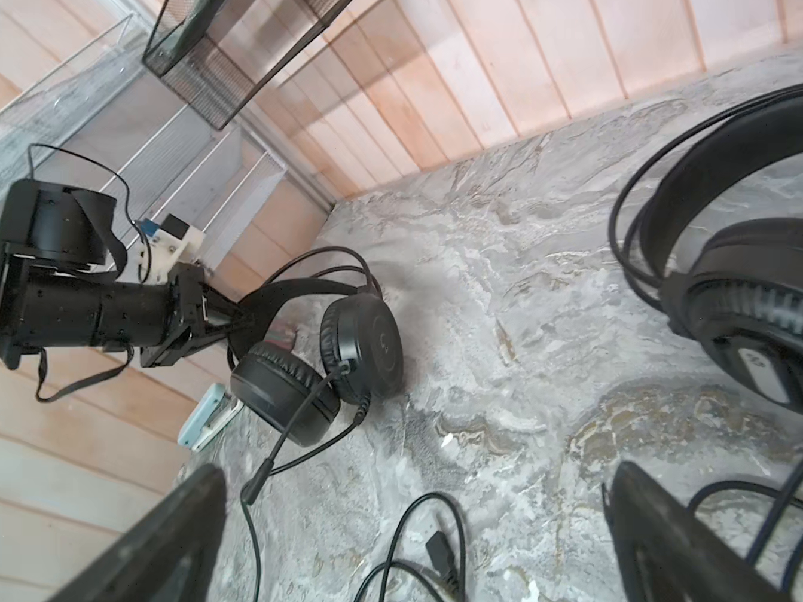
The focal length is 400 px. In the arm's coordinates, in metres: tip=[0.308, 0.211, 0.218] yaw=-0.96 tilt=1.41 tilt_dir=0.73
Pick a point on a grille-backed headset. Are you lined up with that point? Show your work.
Grille-backed headset: pixel (788, 308)
Where the gripper would land if lowered vertically: below the picture
Error right in the picture ≈ 0.111 m
Error up in the picture ≈ 0.073 m
Picture right, in the arm's axes = (cos(yaw), sin(yaw)) = (cos(-0.96), sin(-0.96)) = (0.574, -0.819)
Picture up, in the arm's axes = (-sin(yaw), cos(yaw)) = (0.819, 0.574)
Move = error right × picture right + error up × picture up = 0.111 × (0.574, -0.819) + 0.073 × (0.819, 0.574) = (0.124, -0.049) m
Goal = tip + move = (0.308, 0.211) + (0.124, -0.049) = (0.432, 0.162) m
Distance to move = √(0.124² + (-0.049)²) = 0.133 m
Lined up (within 0.02 m)? 0.133 ≥ 0.02, so no
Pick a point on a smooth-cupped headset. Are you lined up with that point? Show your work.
Smooth-cupped headset: pixel (365, 339)
Where the gripper would land if lowered vertically: below the picture
Error right in the picture ≈ -0.129 m
Error up in the picture ≈ 0.180 m
Picture right, in the arm's axes = (cos(yaw), sin(yaw)) = (cos(-0.96), sin(-0.96)) = (0.574, -0.819)
Picture up, in the arm's axes = (-sin(yaw), cos(yaw)) = (0.819, 0.574)
Move = error right × picture right + error up × picture up = -0.129 × (0.574, -0.819) + 0.180 × (0.819, 0.574) = (0.073, 0.209) m
Goal = tip + move = (0.308, 0.211) + (0.073, 0.209) = (0.381, 0.420) m
Distance to move = √(0.073² + 0.209²) = 0.221 m
Lined up (within 0.02 m)? 0.221 ≥ 0.02, so no
